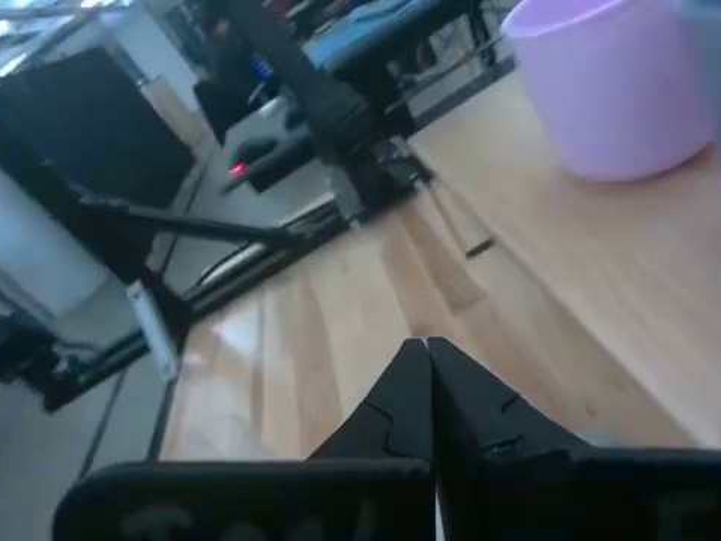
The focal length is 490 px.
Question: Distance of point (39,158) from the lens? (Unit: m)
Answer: 0.615 metres

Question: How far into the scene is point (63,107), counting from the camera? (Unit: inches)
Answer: 140.3 inches

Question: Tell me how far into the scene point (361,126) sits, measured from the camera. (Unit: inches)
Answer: 26.0 inches

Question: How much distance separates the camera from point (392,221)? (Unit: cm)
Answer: 67.6 centimetres

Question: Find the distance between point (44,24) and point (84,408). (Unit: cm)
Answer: 291.7 centimetres

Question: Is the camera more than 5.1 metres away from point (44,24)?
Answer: No

